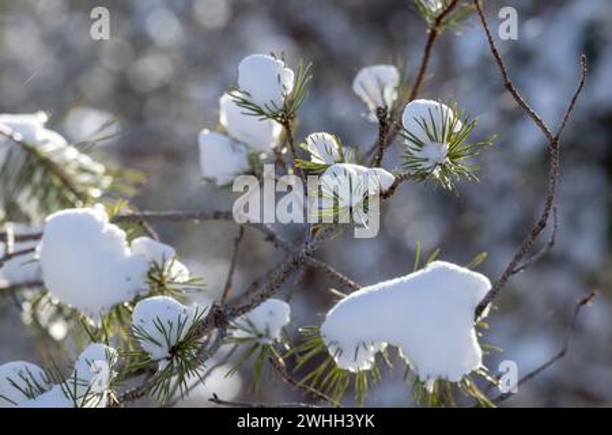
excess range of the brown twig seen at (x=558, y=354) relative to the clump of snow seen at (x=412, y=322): 19.0 centimeters
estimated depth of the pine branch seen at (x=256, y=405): 107.7 centimeters
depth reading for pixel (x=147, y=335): 104.3 centimeters
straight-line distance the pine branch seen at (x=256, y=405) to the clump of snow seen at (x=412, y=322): 15.2 centimeters
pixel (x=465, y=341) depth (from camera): 104.7 centimeters
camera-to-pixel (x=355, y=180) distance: 100.6 centimeters
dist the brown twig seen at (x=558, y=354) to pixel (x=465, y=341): 22.7 centimeters
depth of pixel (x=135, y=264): 116.9 centimeters
